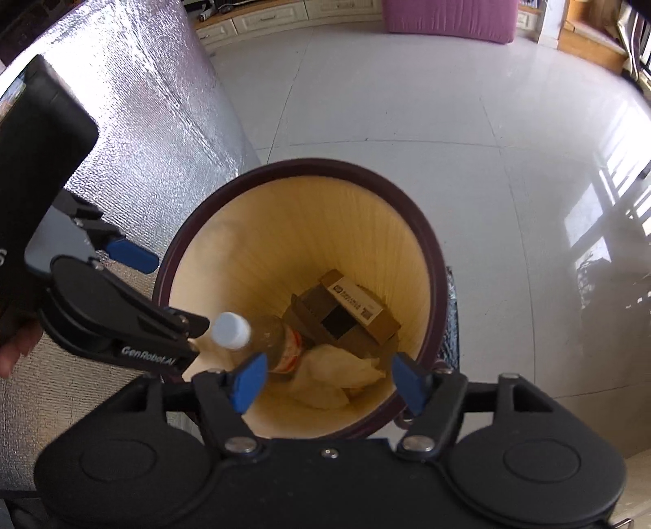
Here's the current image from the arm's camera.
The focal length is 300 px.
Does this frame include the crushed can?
no

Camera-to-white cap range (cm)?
26.7 centimetres

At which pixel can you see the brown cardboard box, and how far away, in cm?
[349, 307], 42.6 centimetres

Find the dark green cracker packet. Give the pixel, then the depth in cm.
not in view

